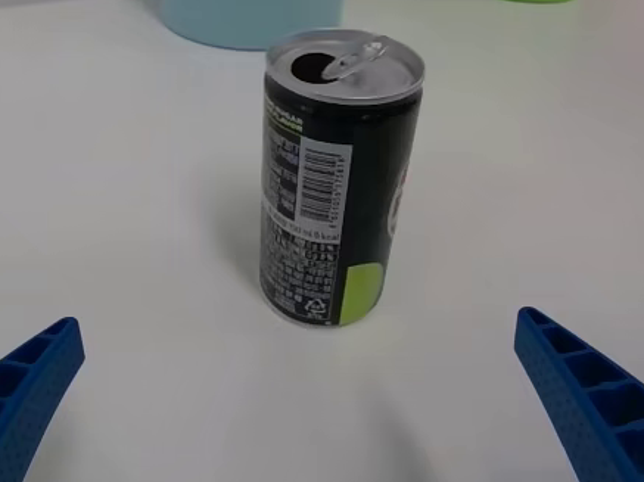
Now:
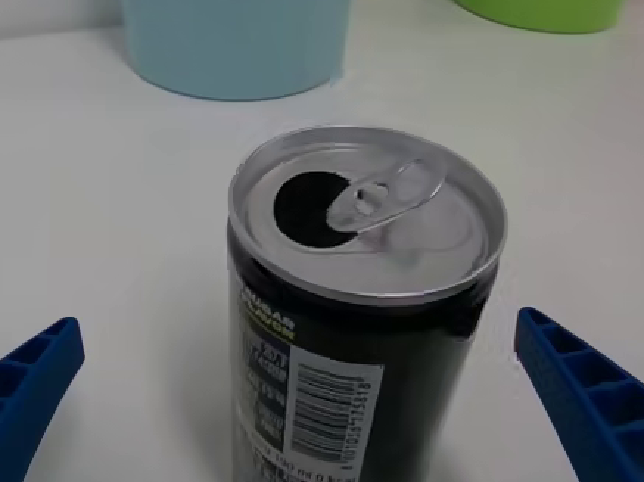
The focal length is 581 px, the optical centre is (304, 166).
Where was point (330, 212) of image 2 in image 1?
[324, 72]
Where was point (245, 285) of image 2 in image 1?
[275, 105]
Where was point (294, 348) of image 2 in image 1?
[302, 138]
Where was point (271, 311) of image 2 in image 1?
[290, 116]
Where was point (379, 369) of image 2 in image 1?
[350, 148]
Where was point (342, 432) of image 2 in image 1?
[329, 197]
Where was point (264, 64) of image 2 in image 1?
[276, 19]
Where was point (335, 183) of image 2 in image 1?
[327, 59]
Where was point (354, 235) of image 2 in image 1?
[336, 79]
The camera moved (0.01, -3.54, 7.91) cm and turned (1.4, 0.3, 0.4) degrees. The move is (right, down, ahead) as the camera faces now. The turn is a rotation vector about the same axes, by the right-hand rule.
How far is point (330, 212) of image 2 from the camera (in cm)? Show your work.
In image 1: (324, 72)
Lens distortion: small
With the camera's turn undone = (324, 72) rotated by (-1.4, -0.3, -0.4) degrees = (320, 86)
Parallax in y = 86 - 212 = -126 px
Pixels from centre = 86 - 166 = -80 px
Depth = (focal length * move down - pixels from centre * move ahead) / parallax = (581 * (-3.54) - (-80) * 7.91) / (-126) = (-2056.74 - (-632.8)) / (-126) = -1423.94 / (-126) = 11.3 cm
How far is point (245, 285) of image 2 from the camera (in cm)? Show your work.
In image 1: (275, 105)
Lens distortion: small
With the camera's turn undone = (275, 105) rotated by (-1.4, -0.3, -0.4) degrees = (272, 120)
Parallax in y = 120 - 285 = -165 px
Pixels from centre = 120 - 166 = -46 px
Depth = (focal length * move down - pixels from centre * move ahead) / parallax = (581 * (-3.54) - (-46) * 7.91) / (-165) = (-2056.74 - (-363.86)) / (-165) = -1692.88 / (-165) = 10.3 cm
